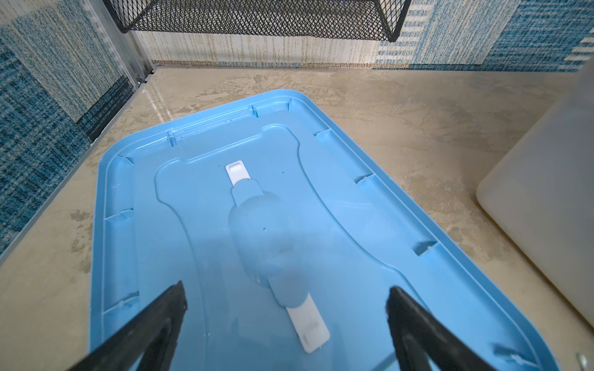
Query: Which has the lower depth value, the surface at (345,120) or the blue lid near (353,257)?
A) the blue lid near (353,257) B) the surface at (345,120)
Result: A) the blue lid near (353,257)
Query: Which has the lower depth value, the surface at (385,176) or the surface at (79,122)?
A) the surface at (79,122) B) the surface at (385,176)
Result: B) the surface at (385,176)
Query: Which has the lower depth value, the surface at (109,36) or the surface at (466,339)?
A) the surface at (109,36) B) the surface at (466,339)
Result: B) the surface at (466,339)
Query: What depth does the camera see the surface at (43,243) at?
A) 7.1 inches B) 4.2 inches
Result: A) 7.1 inches
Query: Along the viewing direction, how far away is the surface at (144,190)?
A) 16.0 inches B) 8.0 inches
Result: B) 8.0 inches
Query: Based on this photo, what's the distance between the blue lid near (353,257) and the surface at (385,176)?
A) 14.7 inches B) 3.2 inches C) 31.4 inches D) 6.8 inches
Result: B) 3.2 inches
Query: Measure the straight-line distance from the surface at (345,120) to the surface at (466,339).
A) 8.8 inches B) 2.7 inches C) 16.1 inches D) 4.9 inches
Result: A) 8.8 inches
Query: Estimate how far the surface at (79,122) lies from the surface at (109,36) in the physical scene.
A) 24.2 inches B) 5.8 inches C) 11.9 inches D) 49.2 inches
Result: B) 5.8 inches
